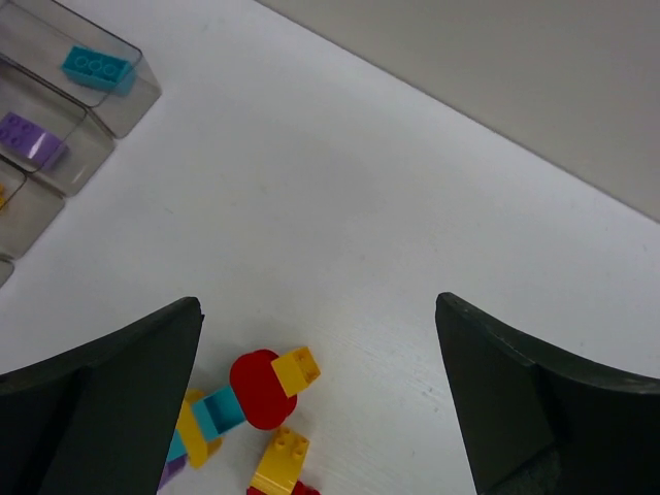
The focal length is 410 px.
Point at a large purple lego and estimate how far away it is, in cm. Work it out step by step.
Position in the image: (22, 136)
Edges: (20, 154), (38, 126)
Size in the image = sqrt((38 - 20)**2 + (154 - 126)**2) = 33 px
True size ~ 3.1 cm
Depth = focal length * true size / size in the image = 410 * 3.1 / 33 = 38.5 cm
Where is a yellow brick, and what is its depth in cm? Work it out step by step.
Position in the image: (281, 466)
Edges: (264, 454), (300, 472)
Size in the image = sqrt((300 - 264)**2 + (472 - 454)**2) = 40 px
True size ~ 3.2 cm
Depth = focal length * true size / size in the image = 410 * 3.2 / 40 = 32.8 cm
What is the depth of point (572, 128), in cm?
40.3
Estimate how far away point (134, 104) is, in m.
0.422
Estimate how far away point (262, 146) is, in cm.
44.3
